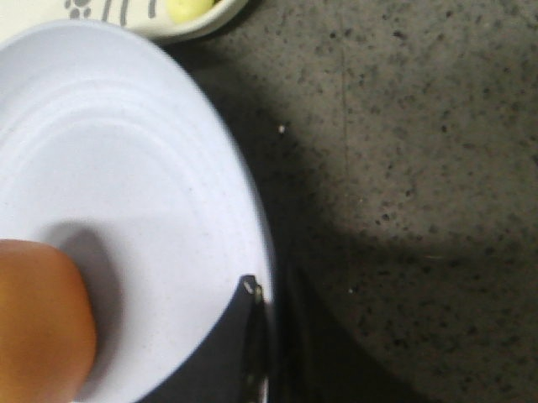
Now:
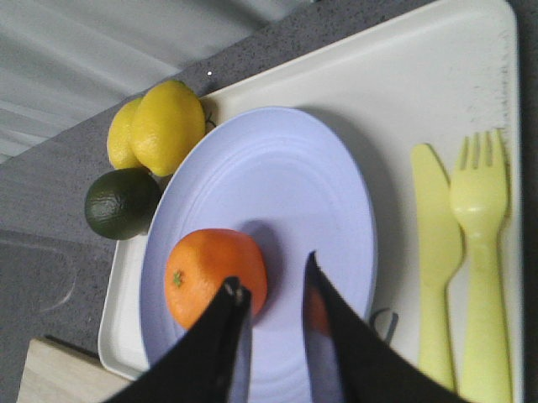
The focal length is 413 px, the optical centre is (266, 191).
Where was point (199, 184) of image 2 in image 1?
out of view
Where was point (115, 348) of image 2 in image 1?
out of view
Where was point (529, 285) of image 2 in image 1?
out of view
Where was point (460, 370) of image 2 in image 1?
out of view
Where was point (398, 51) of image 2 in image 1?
out of view
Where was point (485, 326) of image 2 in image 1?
out of view
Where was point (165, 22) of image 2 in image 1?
out of view
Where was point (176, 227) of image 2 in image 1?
out of view
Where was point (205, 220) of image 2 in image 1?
out of view
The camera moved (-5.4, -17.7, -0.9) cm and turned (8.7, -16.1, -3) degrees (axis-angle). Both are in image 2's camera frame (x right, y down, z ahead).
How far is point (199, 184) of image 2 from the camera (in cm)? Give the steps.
Match in image 1: out of view, so can't triangulate
Depth by eye ~ 36.6 cm
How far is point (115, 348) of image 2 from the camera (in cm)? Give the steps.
Match in image 1: out of view, so can't triangulate
Depth by eye ~ 38.9 cm
